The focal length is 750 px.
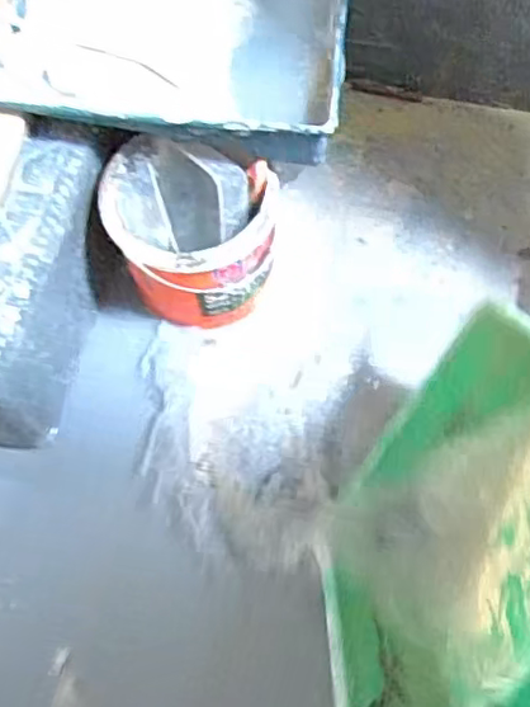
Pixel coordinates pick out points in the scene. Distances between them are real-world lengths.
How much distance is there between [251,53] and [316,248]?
0.260 metres

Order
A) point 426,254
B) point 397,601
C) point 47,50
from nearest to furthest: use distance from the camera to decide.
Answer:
1. point 397,601
2. point 47,50
3. point 426,254

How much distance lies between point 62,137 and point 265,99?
22.0cm

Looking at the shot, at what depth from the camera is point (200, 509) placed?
86.5 centimetres

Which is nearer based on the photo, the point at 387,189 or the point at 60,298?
the point at 60,298

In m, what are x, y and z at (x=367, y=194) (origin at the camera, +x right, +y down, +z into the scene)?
(0.142, -0.220, 1.025)

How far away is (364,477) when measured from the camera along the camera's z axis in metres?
0.757

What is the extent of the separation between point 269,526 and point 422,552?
7.81 inches

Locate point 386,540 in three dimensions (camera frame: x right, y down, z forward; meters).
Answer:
(0.119, 0.179, 0.739)

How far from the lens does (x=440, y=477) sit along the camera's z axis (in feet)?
2.448

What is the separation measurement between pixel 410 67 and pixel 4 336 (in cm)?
67.3

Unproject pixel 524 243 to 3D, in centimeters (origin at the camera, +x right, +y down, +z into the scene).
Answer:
(35.3, -15.0, 98.8)

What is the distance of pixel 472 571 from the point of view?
710 mm

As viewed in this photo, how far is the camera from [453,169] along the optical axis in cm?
105.0

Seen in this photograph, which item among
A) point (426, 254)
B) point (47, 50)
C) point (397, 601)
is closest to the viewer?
point (397, 601)

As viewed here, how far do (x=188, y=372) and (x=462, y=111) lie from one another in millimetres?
557

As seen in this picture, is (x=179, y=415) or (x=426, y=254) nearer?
(x=179, y=415)

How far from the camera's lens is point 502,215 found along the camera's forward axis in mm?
1013

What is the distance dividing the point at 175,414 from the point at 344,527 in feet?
0.826

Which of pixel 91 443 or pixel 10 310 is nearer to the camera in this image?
pixel 10 310

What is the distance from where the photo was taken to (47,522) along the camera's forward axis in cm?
109.4

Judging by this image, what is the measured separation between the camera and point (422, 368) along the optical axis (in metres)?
1.017

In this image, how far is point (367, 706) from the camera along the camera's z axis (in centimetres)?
55.7
